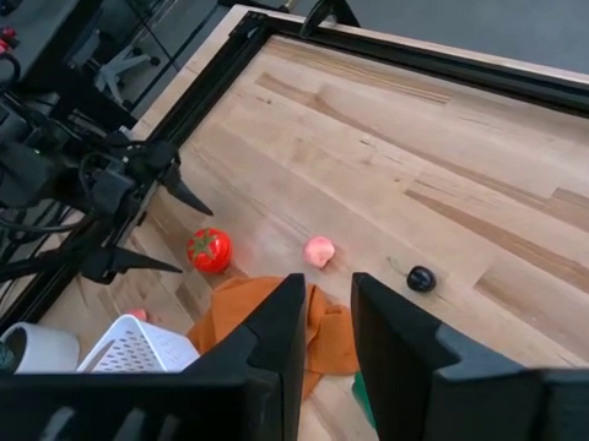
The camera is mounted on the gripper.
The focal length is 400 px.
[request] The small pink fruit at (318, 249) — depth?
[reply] ~41.8 cm
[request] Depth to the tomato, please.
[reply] ~47.2 cm
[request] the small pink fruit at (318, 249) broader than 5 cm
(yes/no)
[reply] no
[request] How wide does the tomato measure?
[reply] ~5.3 cm
